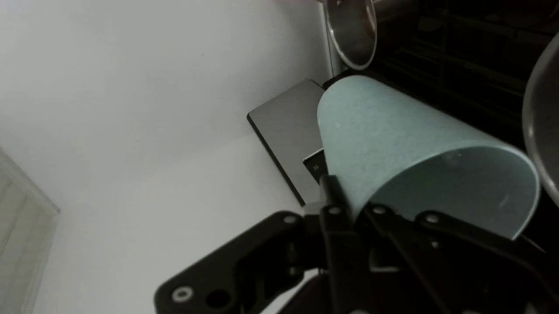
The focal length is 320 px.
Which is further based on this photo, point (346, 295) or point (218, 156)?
point (218, 156)

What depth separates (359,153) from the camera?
5.92 inches

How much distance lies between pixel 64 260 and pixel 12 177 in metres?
0.239

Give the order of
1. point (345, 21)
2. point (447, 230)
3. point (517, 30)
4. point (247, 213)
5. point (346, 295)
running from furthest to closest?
point (247, 213) → point (345, 21) → point (517, 30) → point (447, 230) → point (346, 295)

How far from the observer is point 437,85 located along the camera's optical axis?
535mm

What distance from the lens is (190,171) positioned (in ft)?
2.894

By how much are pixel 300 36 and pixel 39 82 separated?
1.937 feet

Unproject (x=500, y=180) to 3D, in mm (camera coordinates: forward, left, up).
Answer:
(162, -111, -11)

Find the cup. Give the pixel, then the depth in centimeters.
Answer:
[393, 122], 15.4 centimeters

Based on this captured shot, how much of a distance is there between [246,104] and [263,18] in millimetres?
223

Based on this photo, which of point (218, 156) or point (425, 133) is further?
point (218, 156)

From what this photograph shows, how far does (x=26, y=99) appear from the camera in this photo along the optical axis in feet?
2.267

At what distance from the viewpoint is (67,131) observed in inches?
29.85

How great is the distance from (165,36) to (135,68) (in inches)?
3.93

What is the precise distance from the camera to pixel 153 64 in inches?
28.67

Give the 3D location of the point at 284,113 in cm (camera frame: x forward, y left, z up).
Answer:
(70.6, -0.6, 10.2)

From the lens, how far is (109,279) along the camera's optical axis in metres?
0.679

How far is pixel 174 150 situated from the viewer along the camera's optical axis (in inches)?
34.56
